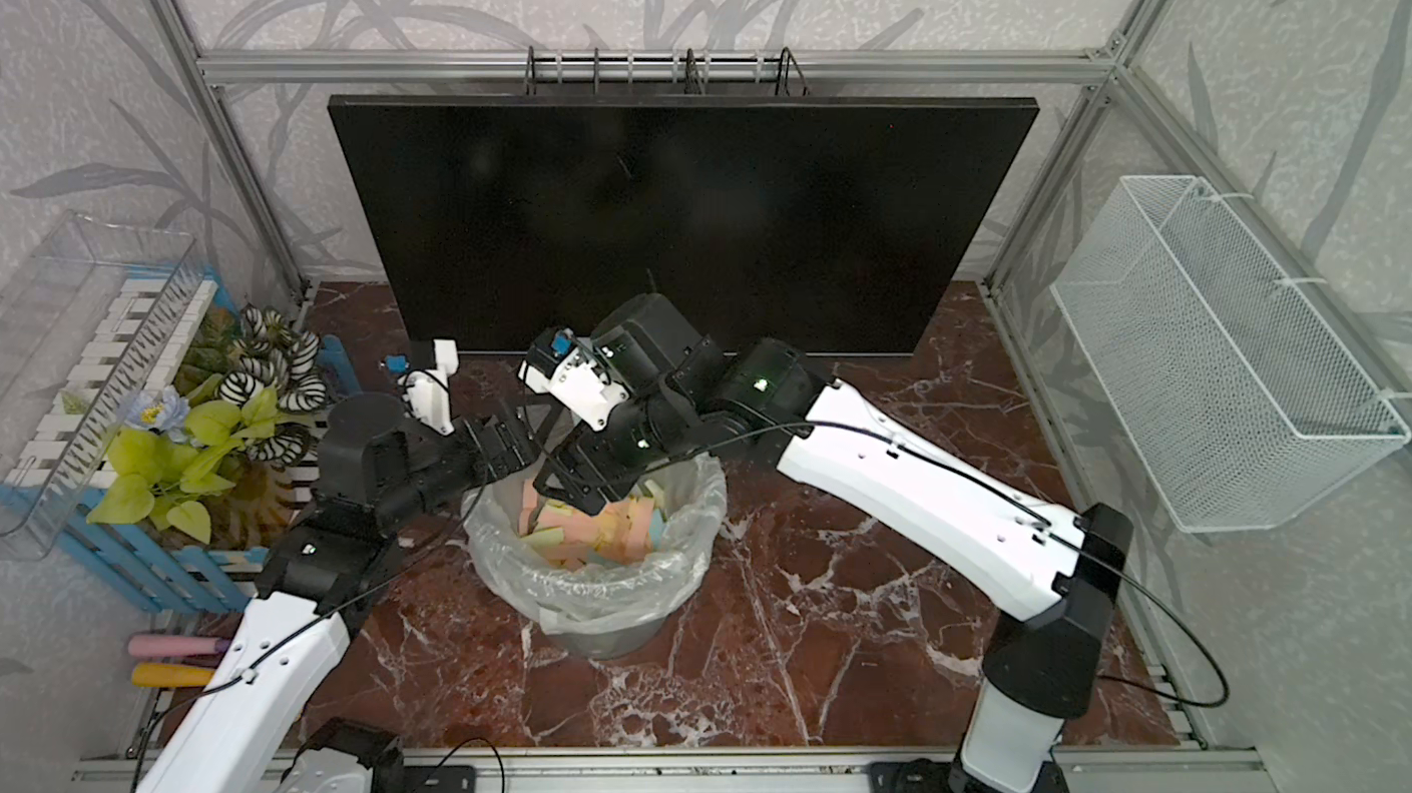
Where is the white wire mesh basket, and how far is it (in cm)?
(1236, 386), 65.3 cm
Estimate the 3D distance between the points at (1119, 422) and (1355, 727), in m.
0.326
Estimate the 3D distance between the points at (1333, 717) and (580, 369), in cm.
79.0
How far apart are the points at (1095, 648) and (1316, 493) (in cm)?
45.5
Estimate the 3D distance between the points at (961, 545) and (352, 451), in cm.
41.7
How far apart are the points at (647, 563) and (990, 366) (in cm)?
75.9
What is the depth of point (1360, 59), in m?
0.677
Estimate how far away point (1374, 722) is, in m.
0.663
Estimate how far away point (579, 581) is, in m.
0.628
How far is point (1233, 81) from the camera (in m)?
0.814
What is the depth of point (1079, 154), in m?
1.049
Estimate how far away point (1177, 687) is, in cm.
85.9
